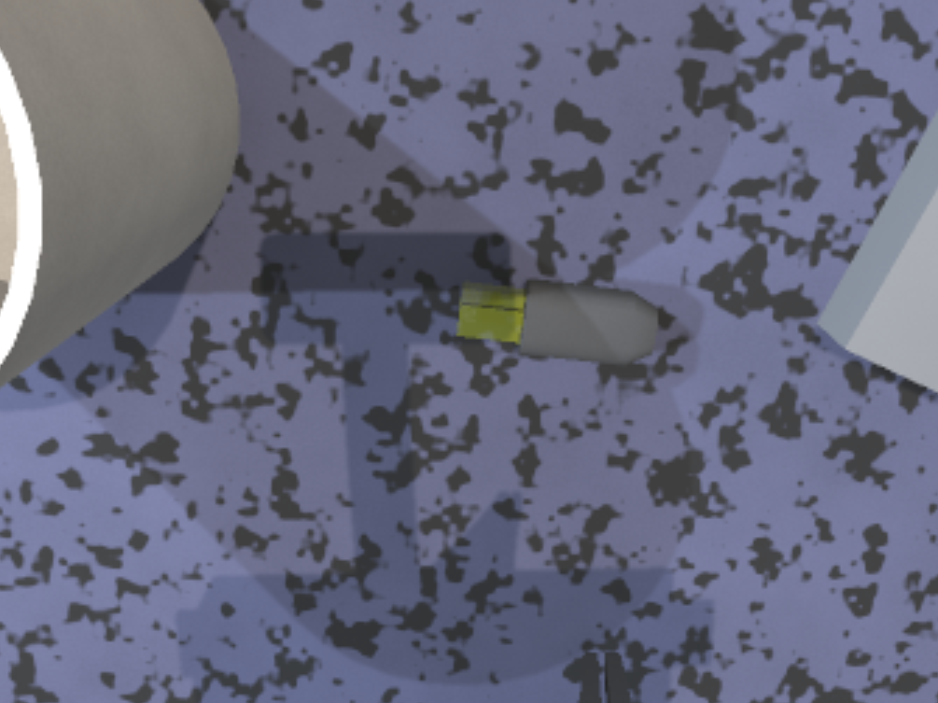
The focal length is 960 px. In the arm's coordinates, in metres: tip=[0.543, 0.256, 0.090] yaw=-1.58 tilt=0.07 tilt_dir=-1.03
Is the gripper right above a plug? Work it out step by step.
Plug: at (561, 320)
Spot straight below the gripper: (550, 371)
Error right in the image ≈ 0.002 m
Error up in the image ≈ 0.017 m
Image right, in the arm's axes = (cos(yaw), sin(yaw)) = (cos(-1.58), sin(-1.58)) = (-0.009, -1.000)
Image up, in the arm's axes = (-sin(yaw), cos(yaw)) = (1.000, -0.009)
Move = error right · image right + error up · image up = 0.002 · (-0.009, -1.000) + 0.017 · (1.000, -0.009) = (0.017, -0.002) m
Goal = tip + move = (0.543, 0.256) + (0.017, -0.002) = (0.560, 0.254) m
Length of the move = √(0.017² + (-0.002)²) = 0.017 m
Lined up (within 0.02 m)? 0.017 < 0.02, so yes
